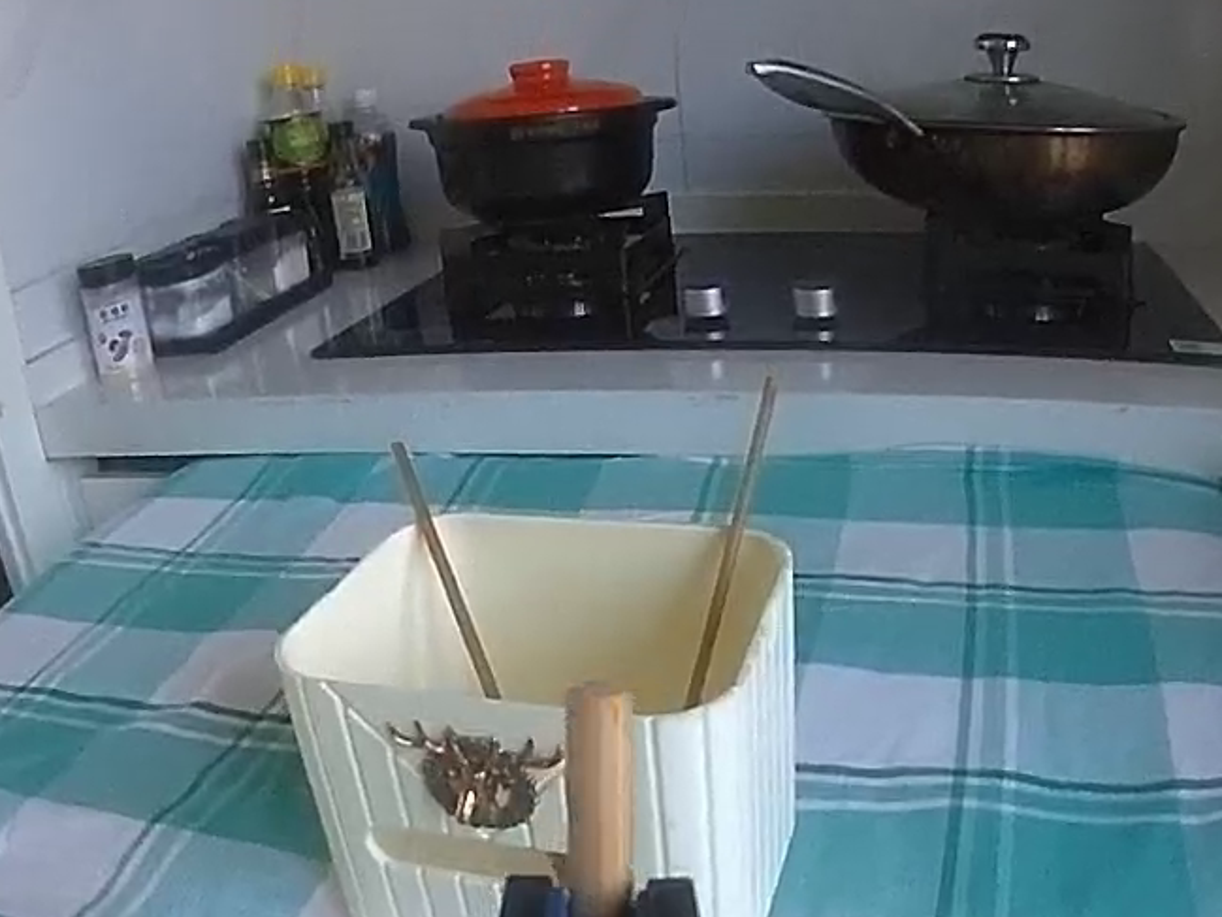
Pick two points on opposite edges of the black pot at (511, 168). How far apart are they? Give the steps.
Actual size ≈ 19.8 cm
Edge pixels: (438, 173), (652, 154)
Size in pixels = √((652 - 438)² + (173 - 154)²) = 215 px
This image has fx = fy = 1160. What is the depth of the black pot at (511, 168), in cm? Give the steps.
Depth = focal length · actual size / size in pixels = 1160 · 19.8 / 215 = 106.8 cm
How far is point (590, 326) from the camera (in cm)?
94.7
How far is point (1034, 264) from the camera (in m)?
0.89
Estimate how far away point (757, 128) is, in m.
1.22
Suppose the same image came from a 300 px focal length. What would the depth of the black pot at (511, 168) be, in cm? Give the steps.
Depth = focal length · actual size / size in pixels = 300 · 19.8 / 215 = 27.6 cm
